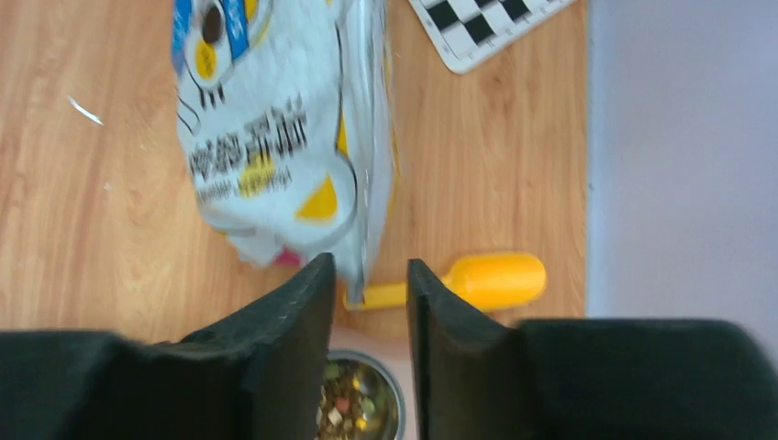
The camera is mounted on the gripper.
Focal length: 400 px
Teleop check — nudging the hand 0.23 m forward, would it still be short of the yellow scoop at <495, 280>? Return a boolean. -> False
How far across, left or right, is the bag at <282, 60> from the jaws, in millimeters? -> Roughly 43 mm left for the bag at <282, 60>.
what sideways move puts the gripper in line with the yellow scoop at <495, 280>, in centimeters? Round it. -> About 13 cm right, I think.
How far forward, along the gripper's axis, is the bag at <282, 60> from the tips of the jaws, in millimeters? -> 95 mm.
